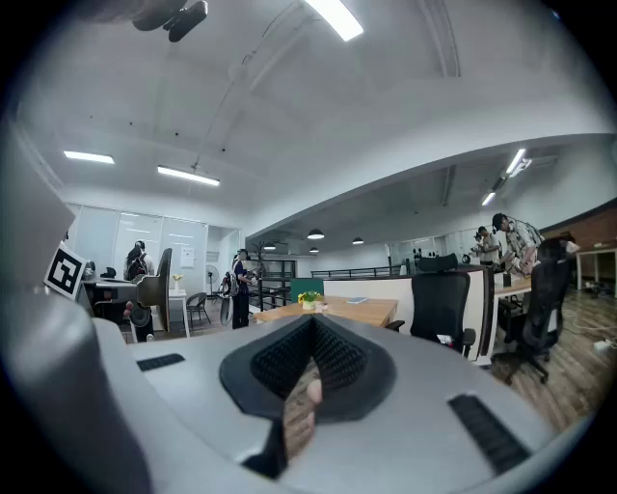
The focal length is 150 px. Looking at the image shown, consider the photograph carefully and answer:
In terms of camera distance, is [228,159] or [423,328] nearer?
[423,328]

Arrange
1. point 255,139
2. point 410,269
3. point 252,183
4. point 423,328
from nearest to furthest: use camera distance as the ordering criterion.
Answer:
point 423,328, point 255,139, point 252,183, point 410,269

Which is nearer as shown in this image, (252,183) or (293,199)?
(293,199)

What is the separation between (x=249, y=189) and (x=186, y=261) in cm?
264.9

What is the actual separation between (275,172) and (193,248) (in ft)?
8.93

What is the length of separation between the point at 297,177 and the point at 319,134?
35.98 inches

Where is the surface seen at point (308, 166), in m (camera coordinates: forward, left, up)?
(2.487, 0.085, 1.414)

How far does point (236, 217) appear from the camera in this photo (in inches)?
151.26

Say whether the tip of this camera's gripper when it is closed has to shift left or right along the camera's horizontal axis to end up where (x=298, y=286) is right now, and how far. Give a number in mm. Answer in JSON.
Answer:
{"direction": "left", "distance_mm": 220}

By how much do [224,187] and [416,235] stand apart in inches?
263.29

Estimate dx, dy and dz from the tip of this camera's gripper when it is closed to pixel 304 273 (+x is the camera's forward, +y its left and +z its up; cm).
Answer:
(601.2, 35.5, -124.7)

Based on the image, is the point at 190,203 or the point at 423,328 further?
the point at 190,203

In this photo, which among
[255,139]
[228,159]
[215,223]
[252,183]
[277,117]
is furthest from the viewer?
[252,183]

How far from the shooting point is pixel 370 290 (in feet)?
4.90

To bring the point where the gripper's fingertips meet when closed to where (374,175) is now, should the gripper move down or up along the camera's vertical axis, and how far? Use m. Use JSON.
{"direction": "up", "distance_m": 0.904}

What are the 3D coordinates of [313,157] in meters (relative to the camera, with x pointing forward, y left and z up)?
(2.394, -0.021, 1.541)

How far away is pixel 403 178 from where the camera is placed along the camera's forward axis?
1507 millimetres

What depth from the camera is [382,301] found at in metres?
1.31

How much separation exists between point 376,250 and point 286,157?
4729mm

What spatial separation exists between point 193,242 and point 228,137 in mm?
2529

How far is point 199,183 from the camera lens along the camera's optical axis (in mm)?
3144

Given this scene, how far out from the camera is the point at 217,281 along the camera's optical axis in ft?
16.02

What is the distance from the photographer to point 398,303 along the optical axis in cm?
127.8

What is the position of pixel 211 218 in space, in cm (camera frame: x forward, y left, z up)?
(335.2, 266.6, 65.2)

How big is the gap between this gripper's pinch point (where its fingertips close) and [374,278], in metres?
1.59

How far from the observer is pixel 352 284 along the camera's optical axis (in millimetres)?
1653

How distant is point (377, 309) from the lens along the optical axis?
43.64 inches
